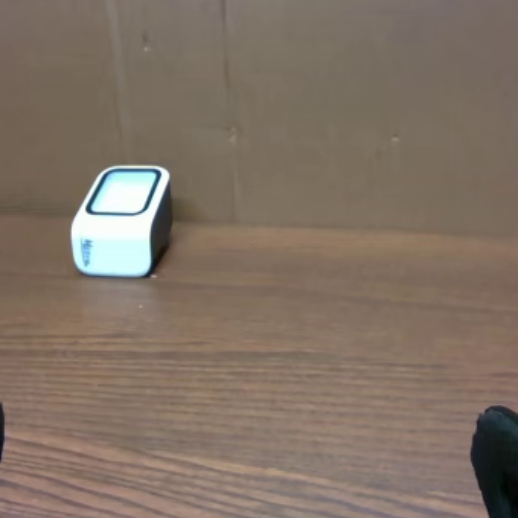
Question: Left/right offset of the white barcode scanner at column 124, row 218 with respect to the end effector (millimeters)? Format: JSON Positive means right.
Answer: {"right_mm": -123}

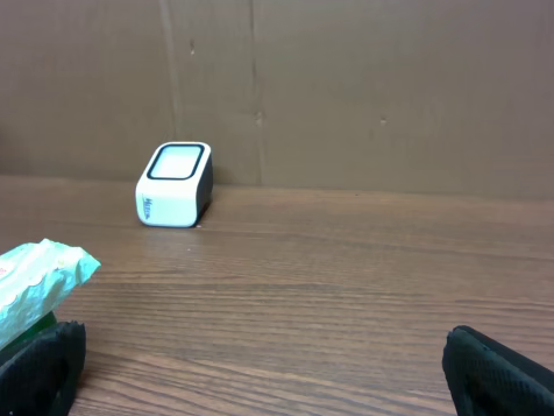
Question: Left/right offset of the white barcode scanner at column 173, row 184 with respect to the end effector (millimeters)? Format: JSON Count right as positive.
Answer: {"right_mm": -127}

